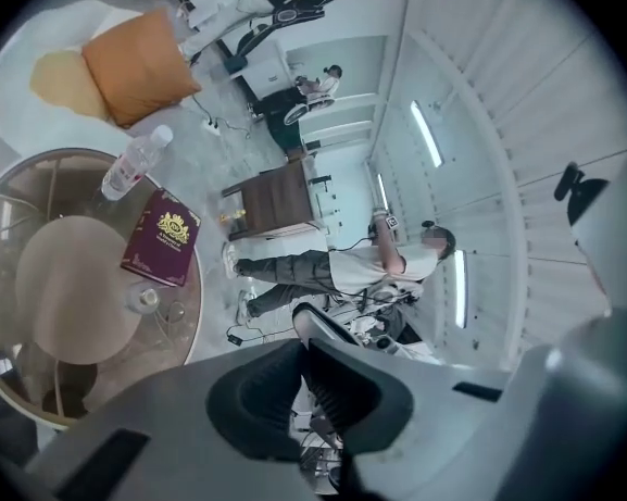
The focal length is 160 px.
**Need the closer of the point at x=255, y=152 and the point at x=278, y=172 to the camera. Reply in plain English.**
The nearer one is the point at x=278, y=172.

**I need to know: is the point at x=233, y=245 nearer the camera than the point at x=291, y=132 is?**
yes

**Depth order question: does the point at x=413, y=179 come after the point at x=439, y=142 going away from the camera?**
yes

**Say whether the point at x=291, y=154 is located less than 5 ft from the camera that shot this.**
no

